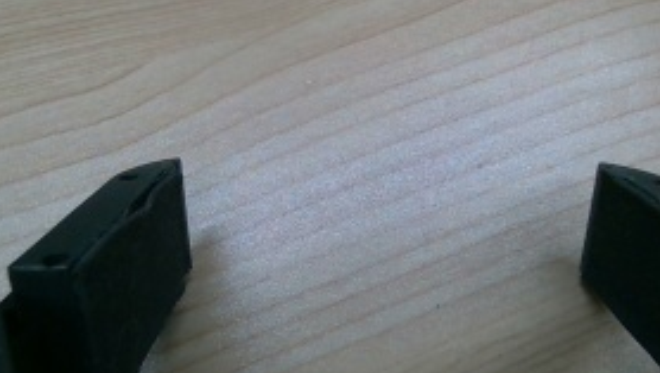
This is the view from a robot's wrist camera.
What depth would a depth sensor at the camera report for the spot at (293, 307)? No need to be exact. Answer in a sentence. The camera is 10 centimeters from the spot at (293, 307).
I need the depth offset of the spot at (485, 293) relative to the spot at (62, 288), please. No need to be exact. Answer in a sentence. It's 4 centimeters deeper.
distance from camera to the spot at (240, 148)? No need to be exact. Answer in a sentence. It's 12 centimeters away.
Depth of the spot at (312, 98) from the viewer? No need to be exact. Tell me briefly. Looks like 12 centimeters.
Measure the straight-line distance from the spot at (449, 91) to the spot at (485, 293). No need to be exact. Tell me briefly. Roughly 5 centimeters.
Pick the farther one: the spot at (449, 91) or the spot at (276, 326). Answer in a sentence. The spot at (449, 91) is deeper.
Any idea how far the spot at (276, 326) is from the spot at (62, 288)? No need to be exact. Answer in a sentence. My estimate is 5 centimeters.
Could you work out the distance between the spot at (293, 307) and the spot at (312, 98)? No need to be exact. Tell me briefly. Close to 5 centimeters.
